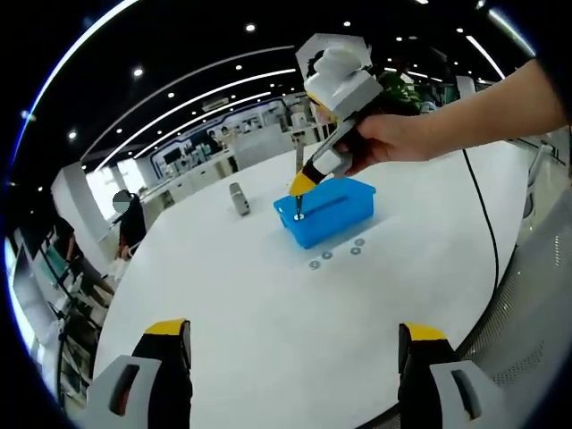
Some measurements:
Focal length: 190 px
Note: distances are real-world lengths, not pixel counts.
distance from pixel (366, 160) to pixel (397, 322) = 0.205 metres
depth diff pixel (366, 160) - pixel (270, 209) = -0.256 metres
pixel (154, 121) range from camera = 3.083 metres
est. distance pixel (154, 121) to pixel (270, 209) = 5.151 metres
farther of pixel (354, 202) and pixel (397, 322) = Pixel (354, 202)
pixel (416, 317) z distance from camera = 0.166 metres
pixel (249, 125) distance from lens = 4.573 metres
